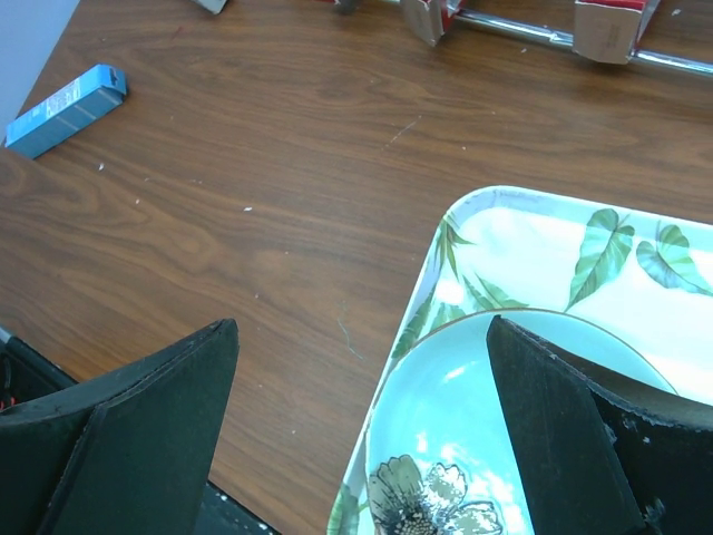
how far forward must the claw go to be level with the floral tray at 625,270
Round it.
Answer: Roughly 11 cm
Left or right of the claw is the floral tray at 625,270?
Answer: Right
